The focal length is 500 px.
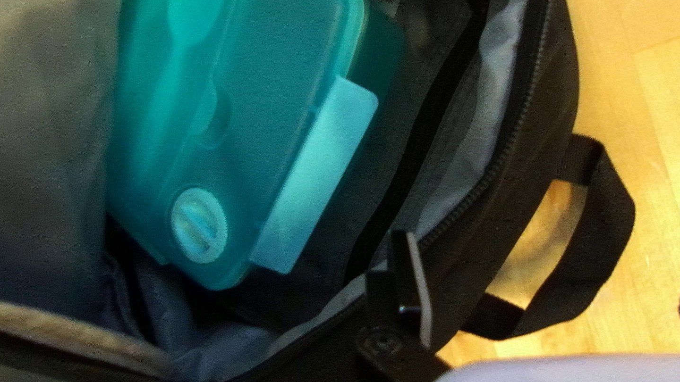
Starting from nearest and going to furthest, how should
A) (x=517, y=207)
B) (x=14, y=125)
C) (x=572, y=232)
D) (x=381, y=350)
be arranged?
(x=381, y=350)
(x=517, y=207)
(x=14, y=125)
(x=572, y=232)

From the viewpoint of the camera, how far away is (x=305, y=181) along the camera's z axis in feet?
0.792

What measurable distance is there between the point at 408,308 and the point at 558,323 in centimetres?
18.1

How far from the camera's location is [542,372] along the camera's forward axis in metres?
0.077

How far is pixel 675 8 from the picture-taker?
241mm

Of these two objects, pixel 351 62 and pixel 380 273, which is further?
pixel 351 62

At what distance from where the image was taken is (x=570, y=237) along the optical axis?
0.898ft

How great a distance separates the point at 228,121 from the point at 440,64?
0.384 ft

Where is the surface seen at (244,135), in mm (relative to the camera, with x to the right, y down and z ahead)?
(-48, -28, 254)

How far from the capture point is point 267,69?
9.60 inches

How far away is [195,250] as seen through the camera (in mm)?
278

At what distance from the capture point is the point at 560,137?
22.2 centimetres

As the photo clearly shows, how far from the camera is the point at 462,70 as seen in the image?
269 millimetres

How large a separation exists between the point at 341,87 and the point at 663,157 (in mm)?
166

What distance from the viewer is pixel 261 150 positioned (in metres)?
0.249

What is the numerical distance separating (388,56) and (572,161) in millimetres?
109

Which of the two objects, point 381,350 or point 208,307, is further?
point 208,307

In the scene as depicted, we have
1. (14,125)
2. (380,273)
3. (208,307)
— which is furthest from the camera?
(208,307)

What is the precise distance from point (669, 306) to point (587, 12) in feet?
0.519

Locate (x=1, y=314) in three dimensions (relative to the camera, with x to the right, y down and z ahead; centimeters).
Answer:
(-10.5, 3.9, 15.7)

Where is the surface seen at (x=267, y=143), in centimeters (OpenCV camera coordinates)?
(-3.5, -2.3, 24.7)

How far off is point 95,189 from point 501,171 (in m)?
0.230

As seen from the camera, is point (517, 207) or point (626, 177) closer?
point (517, 207)
